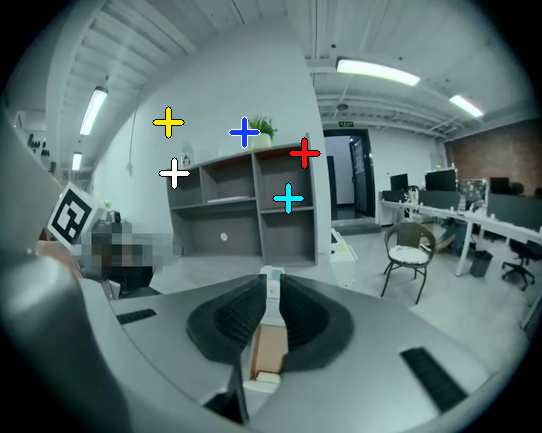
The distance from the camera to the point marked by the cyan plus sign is 25.3 in.
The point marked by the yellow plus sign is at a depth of 29.2 in.
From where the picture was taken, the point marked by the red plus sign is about 22.6 in away.
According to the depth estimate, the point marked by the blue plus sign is 25.4 in from the camera.
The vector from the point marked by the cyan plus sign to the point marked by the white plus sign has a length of 27.9 in.
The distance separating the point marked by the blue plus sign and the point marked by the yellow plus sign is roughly 29.7 in.
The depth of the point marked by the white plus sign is 26.0 in.
